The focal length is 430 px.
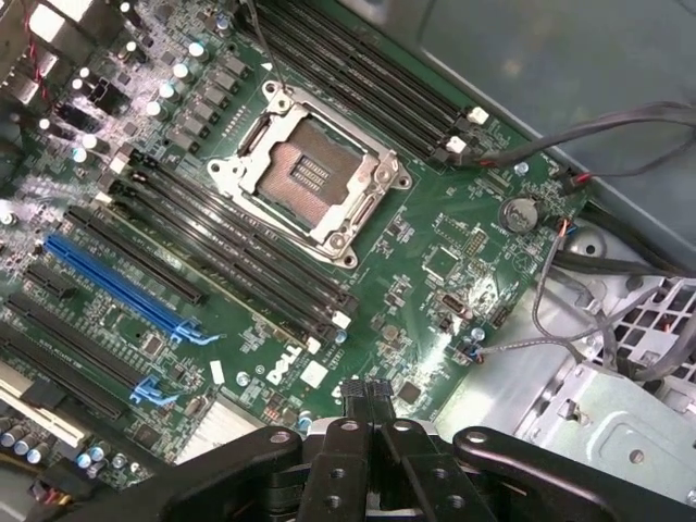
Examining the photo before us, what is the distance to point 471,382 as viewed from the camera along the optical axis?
0.273 m

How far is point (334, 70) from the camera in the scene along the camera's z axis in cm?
24.5

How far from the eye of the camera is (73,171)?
24.8 centimetres

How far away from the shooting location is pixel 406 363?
0.838 ft

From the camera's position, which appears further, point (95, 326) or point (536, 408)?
point (536, 408)

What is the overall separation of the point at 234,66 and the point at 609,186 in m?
0.227

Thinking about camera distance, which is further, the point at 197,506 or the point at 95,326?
the point at 95,326

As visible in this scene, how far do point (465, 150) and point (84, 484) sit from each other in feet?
0.950

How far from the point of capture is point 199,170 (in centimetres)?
24.9

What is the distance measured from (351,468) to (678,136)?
0.191 meters

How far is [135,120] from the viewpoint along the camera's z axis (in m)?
0.248

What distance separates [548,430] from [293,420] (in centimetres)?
14.1

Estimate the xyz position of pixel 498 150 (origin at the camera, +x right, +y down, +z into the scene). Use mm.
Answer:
(90, -69, 253)

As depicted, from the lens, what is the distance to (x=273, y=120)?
0.812 feet

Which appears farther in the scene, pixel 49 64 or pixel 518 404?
pixel 518 404

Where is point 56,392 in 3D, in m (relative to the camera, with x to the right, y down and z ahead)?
(-0.162, 0.070, 0.235)

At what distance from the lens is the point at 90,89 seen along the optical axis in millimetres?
241
